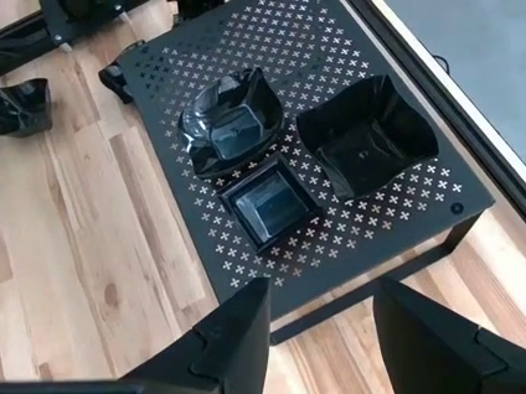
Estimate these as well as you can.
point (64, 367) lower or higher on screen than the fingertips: lower
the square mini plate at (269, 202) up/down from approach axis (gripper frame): 4 centimetres down
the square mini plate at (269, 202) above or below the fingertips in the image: above
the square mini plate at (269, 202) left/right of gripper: left
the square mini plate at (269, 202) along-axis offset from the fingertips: 22 centimetres
